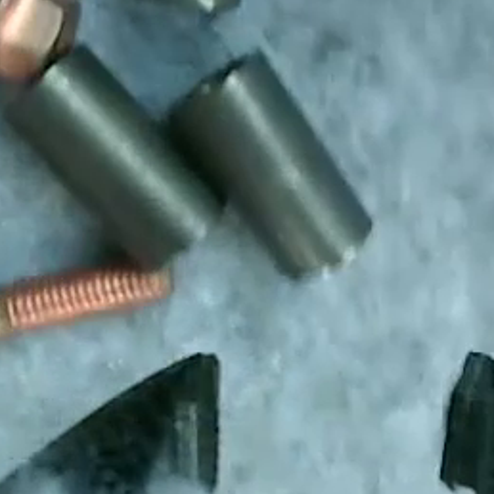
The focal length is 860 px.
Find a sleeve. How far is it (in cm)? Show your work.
Location: (272, 161)
Edge pixels: (208, 79), (334, 267)
Span in the image = √((334 - 208)² + (267 - 79)²) = 226 px
Actual span ≈ 3.5 cm
Depth = focal length · actual span / span in the image = 860 · 3.5 / 226 = 13.3 cm
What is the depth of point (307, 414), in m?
0.16
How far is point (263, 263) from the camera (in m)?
0.15
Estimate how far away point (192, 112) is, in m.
0.13
